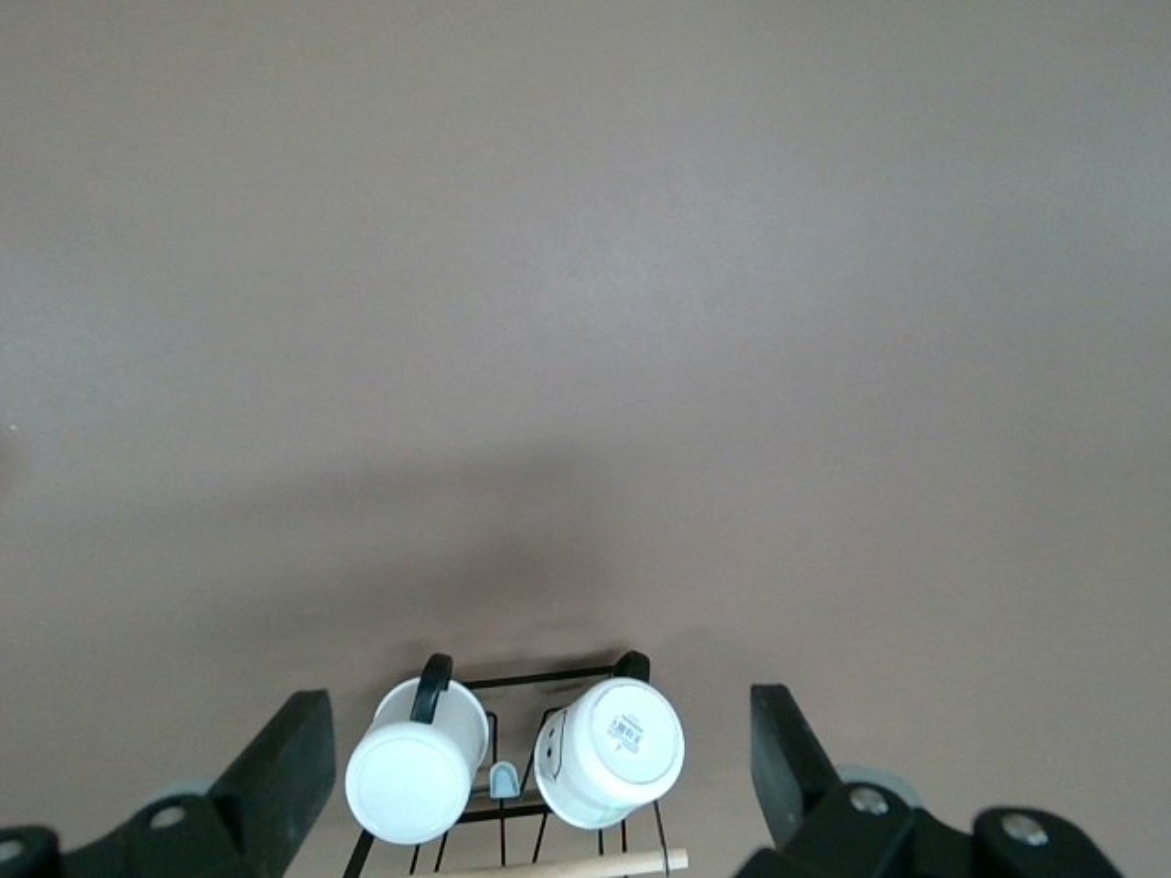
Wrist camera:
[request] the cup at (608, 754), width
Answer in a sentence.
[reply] The estimated width of the cup at (608, 754) is 3.2 inches.
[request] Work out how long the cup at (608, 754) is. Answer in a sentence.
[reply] The length of the cup at (608, 754) is about 4.6 inches.
